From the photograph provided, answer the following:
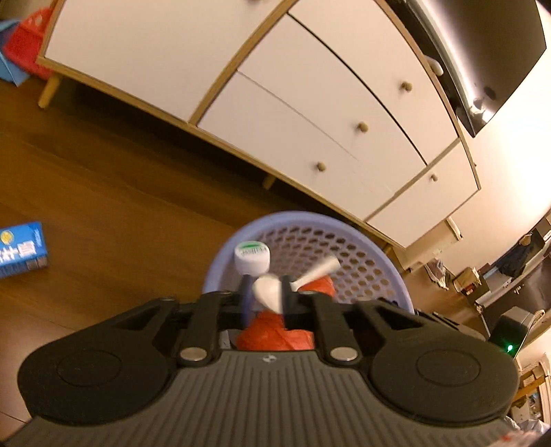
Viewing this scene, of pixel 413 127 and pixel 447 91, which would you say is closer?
pixel 413 127

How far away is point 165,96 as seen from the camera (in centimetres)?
40.9

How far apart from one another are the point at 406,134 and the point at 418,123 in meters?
0.046

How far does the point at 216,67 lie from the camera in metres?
0.388

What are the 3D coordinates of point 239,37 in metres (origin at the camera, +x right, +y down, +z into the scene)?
(-0.050, -0.310, 0.353)

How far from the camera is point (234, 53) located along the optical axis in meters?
0.374

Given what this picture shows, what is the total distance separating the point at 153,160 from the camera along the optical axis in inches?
20.46

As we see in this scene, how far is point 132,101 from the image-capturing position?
15.73 inches

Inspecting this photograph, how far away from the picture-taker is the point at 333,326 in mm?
72

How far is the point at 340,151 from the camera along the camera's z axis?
569 mm

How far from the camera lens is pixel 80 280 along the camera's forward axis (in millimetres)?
268

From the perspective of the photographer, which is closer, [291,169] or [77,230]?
[77,230]

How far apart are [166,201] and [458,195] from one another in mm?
982

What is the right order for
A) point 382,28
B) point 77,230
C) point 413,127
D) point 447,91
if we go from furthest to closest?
point 447,91, point 413,127, point 382,28, point 77,230

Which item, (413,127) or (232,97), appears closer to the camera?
(232,97)

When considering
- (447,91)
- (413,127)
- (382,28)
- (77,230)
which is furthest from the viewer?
(447,91)

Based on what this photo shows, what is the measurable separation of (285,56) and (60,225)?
47.0 cm

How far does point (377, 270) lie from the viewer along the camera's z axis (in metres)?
0.291

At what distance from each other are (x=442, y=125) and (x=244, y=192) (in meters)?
0.588

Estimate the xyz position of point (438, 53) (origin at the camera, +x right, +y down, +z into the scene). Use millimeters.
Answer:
(495, -479, 494)

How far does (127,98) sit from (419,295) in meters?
1.572

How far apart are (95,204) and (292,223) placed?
0.327m

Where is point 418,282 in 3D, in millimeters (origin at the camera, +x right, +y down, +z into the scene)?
(975, 421, 1412)
